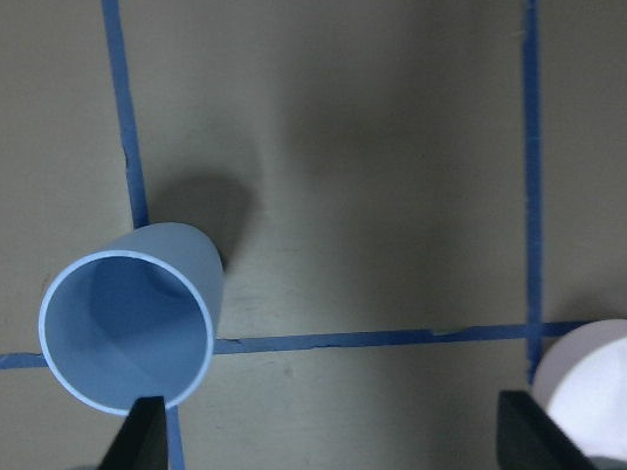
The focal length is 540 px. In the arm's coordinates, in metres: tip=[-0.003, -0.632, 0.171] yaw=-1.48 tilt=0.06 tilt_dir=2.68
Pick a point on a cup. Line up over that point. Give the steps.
Cup: at (128, 317)
Spot straight below the gripper: (317, 255)
Error right in the picture ≈ -0.110 m
Error up in the picture ≈ -0.026 m
Picture right, in the arm's axes = (cos(yaw), sin(yaw)) = (cos(-1.48), sin(-1.48)) = (0.091, -0.996)
Picture up, in the arm's axes = (-sin(yaw), cos(yaw)) = (0.996, 0.091)
Move = error right × picture right + error up × picture up = -0.110 × (0.091, -0.996) + (-0.026) × (0.996, 0.091) = (-0.036, 0.107) m
New position = tip + move = (-0.003, -0.632) + (-0.036, 0.107) = (-0.039, -0.525) m
Length of the move = √((-0.036)² + 0.107²) = 0.113 m
Lined up to begin with (within 0.02 m)? 0.113 ≥ 0.02, so no
